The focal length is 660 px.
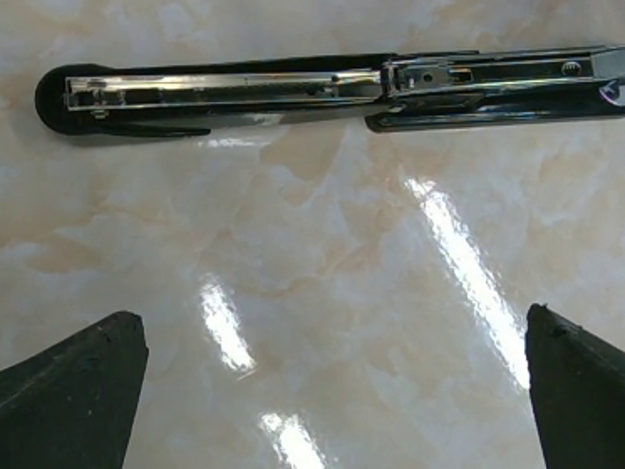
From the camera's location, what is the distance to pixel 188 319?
0.28 meters

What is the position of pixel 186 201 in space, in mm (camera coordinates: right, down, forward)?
(-54, -14, 282)

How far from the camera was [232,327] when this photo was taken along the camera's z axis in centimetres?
28.1

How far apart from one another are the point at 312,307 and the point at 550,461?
6.62 inches

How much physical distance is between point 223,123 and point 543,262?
16.5 cm

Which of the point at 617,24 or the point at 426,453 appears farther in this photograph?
the point at 617,24

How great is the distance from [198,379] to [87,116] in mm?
115

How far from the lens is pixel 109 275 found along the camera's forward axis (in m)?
0.27

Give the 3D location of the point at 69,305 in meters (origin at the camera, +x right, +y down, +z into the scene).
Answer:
(-0.099, 0.029, 0.268)

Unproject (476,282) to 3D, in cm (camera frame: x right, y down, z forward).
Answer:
(7.7, 2.2, 30.6)

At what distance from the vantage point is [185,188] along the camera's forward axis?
0.928 ft

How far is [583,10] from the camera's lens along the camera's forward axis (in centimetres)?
33.5

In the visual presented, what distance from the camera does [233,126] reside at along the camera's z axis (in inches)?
11.27

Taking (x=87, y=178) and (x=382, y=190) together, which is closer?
(x=87, y=178)

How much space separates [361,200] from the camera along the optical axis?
0.30 meters

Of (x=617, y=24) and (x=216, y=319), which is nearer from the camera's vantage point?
(x=216, y=319)

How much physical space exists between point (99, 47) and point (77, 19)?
0.01 m

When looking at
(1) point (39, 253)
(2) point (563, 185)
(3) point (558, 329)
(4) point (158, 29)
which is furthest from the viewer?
(2) point (563, 185)

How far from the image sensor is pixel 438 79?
0.28 m

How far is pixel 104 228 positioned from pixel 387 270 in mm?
124

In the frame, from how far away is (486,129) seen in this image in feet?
1.04

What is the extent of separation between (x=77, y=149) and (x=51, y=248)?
43mm

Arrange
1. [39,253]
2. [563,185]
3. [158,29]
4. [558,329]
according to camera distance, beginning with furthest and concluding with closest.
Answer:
[563,185]
[158,29]
[39,253]
[558,329]
